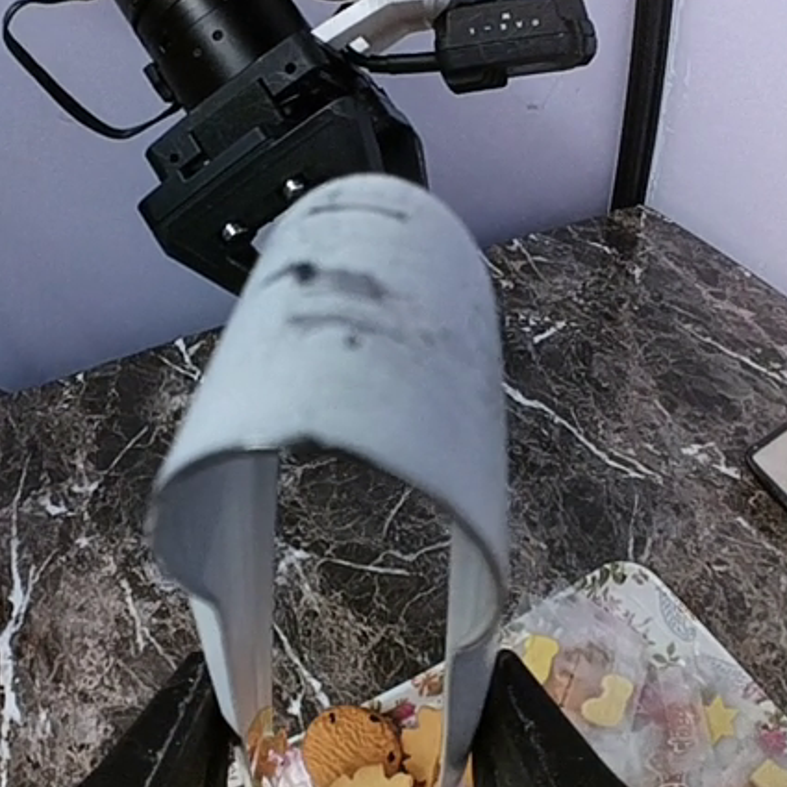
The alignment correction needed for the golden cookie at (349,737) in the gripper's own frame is 0.1 cm to the left and 16.0 cm down.
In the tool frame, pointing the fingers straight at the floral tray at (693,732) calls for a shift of 16.0 cm to the right and 17.0 cm down.
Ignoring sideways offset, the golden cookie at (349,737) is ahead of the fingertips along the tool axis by 8.3 cm.
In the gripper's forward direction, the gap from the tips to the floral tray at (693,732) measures 7.2 cm.
